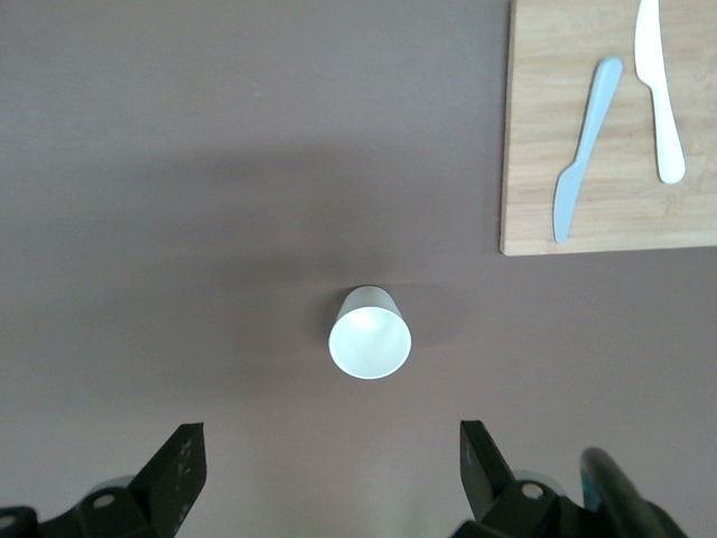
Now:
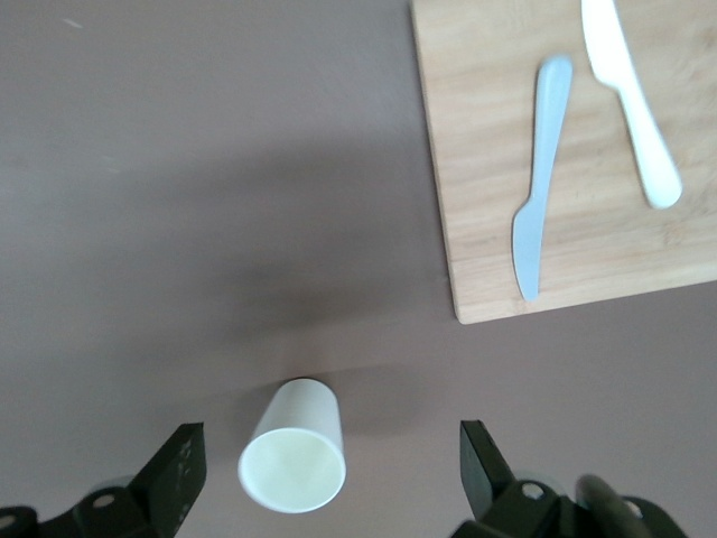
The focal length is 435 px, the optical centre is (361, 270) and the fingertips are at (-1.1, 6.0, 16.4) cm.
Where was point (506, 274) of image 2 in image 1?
[546, 219]
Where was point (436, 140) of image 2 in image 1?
[512, 107]
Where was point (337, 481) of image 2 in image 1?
[402, 354]
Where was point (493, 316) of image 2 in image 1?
[530, 252]
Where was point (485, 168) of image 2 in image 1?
[545, 134]
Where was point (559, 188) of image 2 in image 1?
[596, 158]
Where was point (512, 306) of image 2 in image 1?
[546, 246]
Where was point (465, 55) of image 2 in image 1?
[546, 45]
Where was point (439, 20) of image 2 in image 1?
[532, 16]
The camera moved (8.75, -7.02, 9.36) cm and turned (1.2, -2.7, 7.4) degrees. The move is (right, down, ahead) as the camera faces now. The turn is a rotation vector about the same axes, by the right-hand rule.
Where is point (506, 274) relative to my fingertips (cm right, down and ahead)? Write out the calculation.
In image 1: (546, 219)
Lens distortion: small
Corrected for the turn = (546, 219) rotated by (-1.2, 2.7, -7.4) degrees = (562, 202)
Shift in y = 202 - 274 = -72 px
Pixels from centre = 202 - 270 = -68 px
Depth = (focal length * move down - pixels from centre * move ahead) / shift = (435 * (-7.02) - (-68) * 9.36) / (-72) = (-3053.7 - (-636.48)) / (-72) = -2417.22 / (-72) = 33.6 cm
Right of the camera = (x - centre x) * depth / focal length = (506 - 361) * 33.6 / 435 = 11.2 cm
Down from the camera = (y - centre y) * depth / focal length = (274 - 270) * 33.6 / 435 = 0.3 cm
Offset = (right, down, depth) - fingertips = (11.2, 0.3, 33.6) - (-1.1, 6.0, 16.4) = (12.3, -5.7, 17.2) cm
Would closing now pinch that exact spot? no
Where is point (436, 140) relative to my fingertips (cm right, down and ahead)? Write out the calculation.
In image 1: (512, 107)
Lens distortion: small
Corrected for the turn = (512, 107) rotated by (-1.2, 2.7, -7.4) degrees = (512, 95)
Shift in x = 512 - 436 = 76 px
Pixels from centre = 512 - 361 = 151 px
Depth = (focal length * move right - pixels from centre * move ahead) / shift = (435 * 8.75 - 151 * 9.36) / 76 = (3806.25 - 1413.36) / 76 = 2392.89 / 76 = 31.5 cm
Right of the camera = (x - centre x) * depth / focal length = (436 - 361) * 31.5 / 435 = 5.4 cm
Down from the camera = (y - centre y) * depth / focal length = (140 - 270) * 31.5 / 435 = -9.4 cm
Offset = (right, down, depth) - fingertips = (5.4, -9.4, 31.5) - (-1.1, 6.0, 16.4) = (6.5, -15.4, 15.1) cm
Would closing now pinch that exact spot? no
